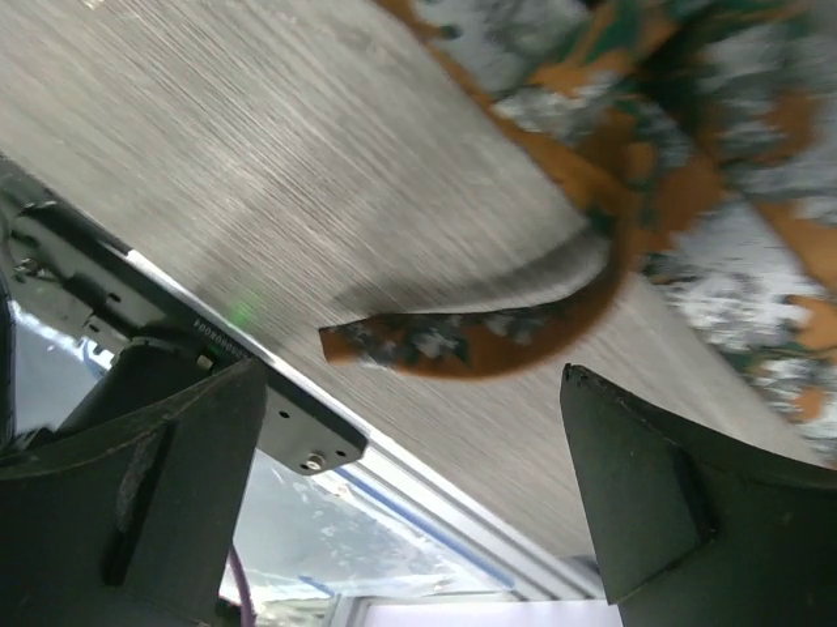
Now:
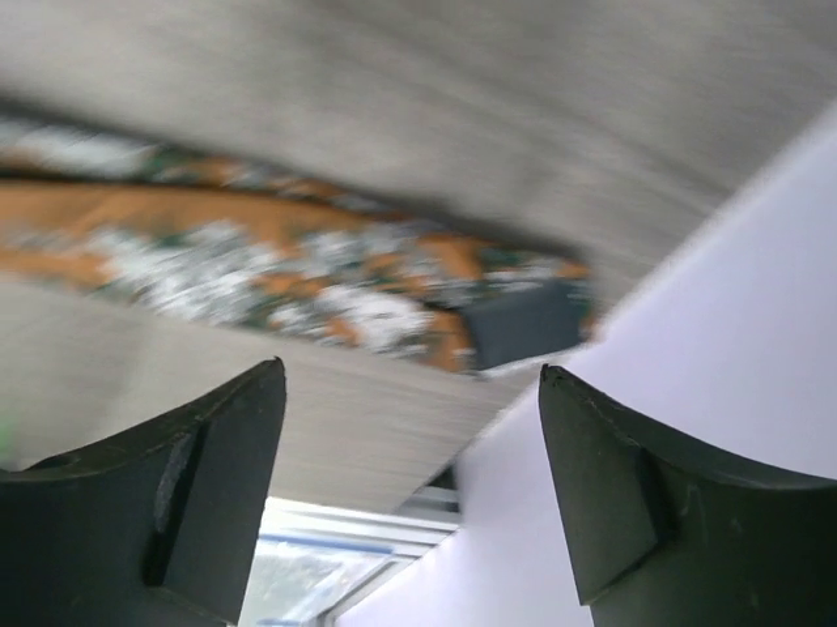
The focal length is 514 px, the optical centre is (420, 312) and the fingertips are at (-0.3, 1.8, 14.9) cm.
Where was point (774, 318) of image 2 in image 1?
out of view
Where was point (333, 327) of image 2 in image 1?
[801, 398]
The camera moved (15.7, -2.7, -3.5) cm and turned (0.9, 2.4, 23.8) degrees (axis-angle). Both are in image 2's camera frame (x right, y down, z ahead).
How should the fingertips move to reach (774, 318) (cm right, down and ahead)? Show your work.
In image 1: out of view, so can't triangulate
Depth by eye ≈ 20.7 cm
Right of the camera ≈ 14.5 cm
Down from the camera ≈ 0.2 cm
From the fingertips = (right, down, depth) - fingertips = (14.5, 0.2, 20.7) - (-0.3, 1.8, 14.9) = (14.8, -1.6, 5.8) cm
Between the fingers? no
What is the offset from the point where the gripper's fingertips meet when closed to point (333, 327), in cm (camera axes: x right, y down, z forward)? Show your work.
In image 1: (801, 398)
Lens distortion: small
Without the rotation = (801, 398) rotated by (-0.9, -2.4, -23.8) degrees = (773, 251)
Shift in x = 773 - 333 = 440 px
Pixels from centre = 773 - 420 = 353 px
Depth = (focal length * move right - pixels from centre * move ahead) / shift = (514 * 15.7 - 353 * (-3.5)) / 440 = (8069.8 - (-1235.5)) / 440 = 9305.3 / 440 = 21.1 cm
Right of the camera = (x - centre x) * depth / focal length = (333 - 420) * 21.1 / 514 = -3.6 cm
Down from the camera = (y - centre y) * depth / focal length = (327 - 312) * 21.1 / 514 = 0.6 cm
From the fingertips = (right, down, depth) - fingertips = (-3.6, 0.6, 21.1) - (-0.3, 1.8, 14.9) = (-3.3, -1.2, 6.2) cm
Between the fingers? no
